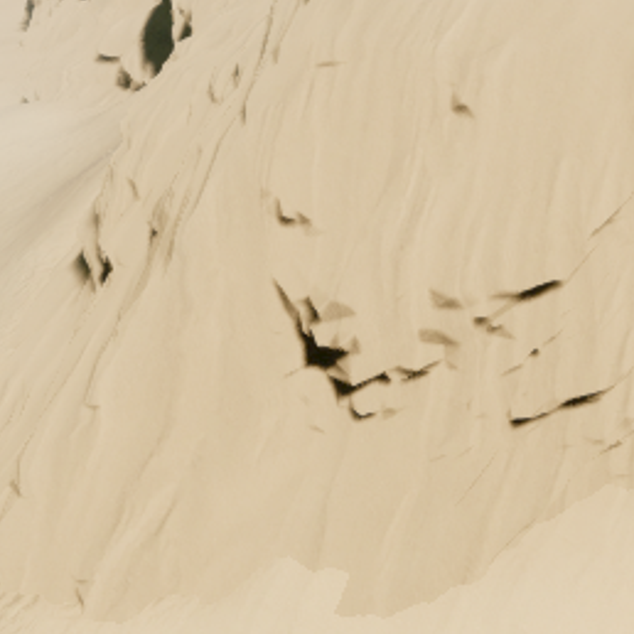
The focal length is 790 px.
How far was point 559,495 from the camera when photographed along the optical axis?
51.5 feet

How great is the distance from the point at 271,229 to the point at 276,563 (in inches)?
247

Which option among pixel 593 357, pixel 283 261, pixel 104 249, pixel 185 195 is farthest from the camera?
pixel 104 249

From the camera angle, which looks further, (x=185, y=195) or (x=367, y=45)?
(x=185, y=195)

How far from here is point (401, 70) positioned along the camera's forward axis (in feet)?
48.0

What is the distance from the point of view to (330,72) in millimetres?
15355

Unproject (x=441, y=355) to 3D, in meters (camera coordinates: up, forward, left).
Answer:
(-0.68, 15.04, -2.41)

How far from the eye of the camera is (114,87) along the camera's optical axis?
146 feet

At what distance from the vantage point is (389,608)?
15.2 meters

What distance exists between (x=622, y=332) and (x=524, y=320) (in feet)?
7.27

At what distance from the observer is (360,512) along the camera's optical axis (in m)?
15.6

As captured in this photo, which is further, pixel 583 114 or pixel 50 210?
pixel 50 210

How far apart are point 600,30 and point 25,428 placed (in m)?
16.0

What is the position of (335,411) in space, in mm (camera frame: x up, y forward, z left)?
(-1784, 16262, -471)

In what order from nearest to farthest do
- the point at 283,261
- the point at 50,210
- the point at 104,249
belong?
the point at 283,261 < the point at 104,249 < the point at 50,210

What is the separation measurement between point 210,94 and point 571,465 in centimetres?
1226

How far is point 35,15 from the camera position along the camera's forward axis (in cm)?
6783

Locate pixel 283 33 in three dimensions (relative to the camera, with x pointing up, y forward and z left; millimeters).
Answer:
(6124, 16561, 697)

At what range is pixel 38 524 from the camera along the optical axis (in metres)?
17.0

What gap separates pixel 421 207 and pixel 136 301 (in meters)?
6.32

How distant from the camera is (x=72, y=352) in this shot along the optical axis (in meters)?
18.5

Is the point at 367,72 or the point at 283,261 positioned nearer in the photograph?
the point at 367,72

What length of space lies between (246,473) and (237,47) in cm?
1056
